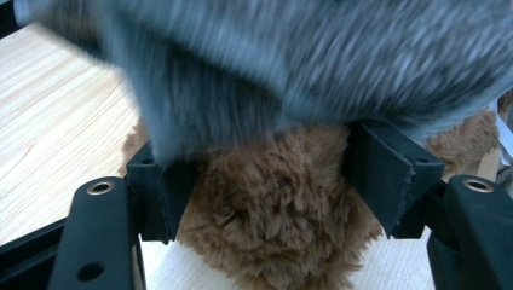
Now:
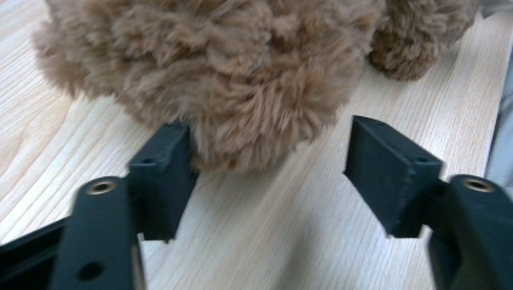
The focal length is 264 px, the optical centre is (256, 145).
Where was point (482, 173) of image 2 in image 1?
hidden
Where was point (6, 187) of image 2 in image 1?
hidden
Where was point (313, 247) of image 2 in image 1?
out of view
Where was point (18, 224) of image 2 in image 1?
hidden
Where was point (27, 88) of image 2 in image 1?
[94, 155]
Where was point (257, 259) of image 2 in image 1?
out of view
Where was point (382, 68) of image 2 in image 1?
hidden
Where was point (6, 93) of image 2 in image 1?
[78, 159]
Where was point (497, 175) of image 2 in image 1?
hidden
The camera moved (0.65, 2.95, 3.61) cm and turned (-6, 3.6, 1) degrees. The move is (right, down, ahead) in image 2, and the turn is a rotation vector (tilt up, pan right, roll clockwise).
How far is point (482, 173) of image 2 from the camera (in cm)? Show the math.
In image 1: hidden, so can't triangulate
Depth by eye: about 14.5 cm
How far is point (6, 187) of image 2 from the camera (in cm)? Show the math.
In image 1: hidden, so can't triangulate
Depth by eye: about 15.3 cm
